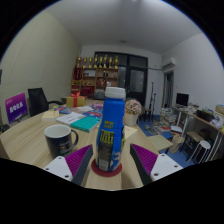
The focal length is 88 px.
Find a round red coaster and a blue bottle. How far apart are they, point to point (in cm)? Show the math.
Round red coaster: pixel (107, 171), depth ≈ 14.8 cm
Blue bottle: pixel (111, 128), depth ≈ 12.5 cm
Gap across the image ≈ 9.9 cm
Depth gap = 14.8 − 12.5 = 2.3 cm
Total distance = √(gap across the image² + depth gap²) = √(9.9² + 2.3²) = 10.2 cm
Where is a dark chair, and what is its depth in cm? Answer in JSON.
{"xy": [38, 101], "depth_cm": 110.9}
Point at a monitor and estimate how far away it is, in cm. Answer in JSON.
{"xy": [182, 100], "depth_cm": 197.8}
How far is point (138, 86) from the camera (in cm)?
371.1
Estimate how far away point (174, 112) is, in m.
2.651
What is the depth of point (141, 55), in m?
3.299
